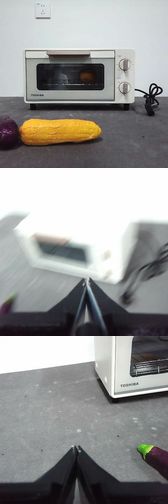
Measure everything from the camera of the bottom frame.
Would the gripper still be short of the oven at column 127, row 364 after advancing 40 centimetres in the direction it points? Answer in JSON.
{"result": false}

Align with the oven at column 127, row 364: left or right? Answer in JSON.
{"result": "right"}

